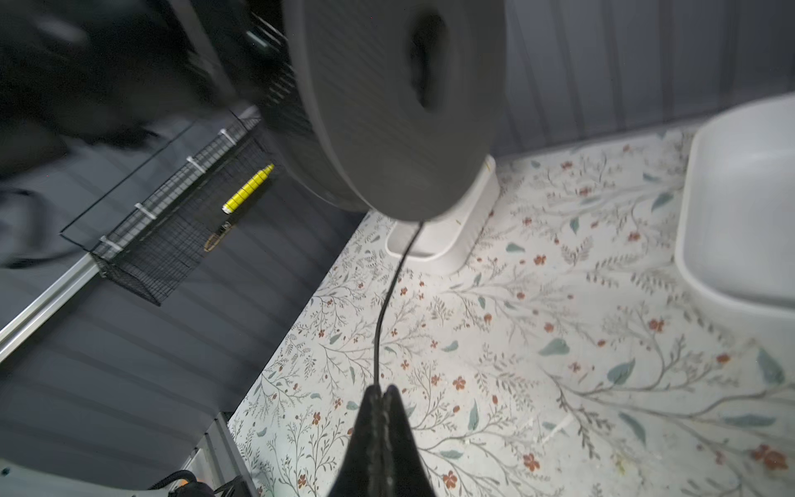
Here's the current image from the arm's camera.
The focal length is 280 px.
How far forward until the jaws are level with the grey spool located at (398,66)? 4.7 in
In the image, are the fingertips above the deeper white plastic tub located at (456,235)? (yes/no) no
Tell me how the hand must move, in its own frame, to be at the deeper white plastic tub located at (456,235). right: 4.8 in, then down: 4.0 in, then forward: 13.3 in
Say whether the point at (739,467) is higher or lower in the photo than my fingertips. lower
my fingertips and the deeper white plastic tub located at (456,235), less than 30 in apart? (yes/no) yes
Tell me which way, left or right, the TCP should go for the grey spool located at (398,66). right
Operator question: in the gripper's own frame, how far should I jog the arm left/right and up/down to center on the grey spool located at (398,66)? right: 0.4 in, then up: 3.9 in
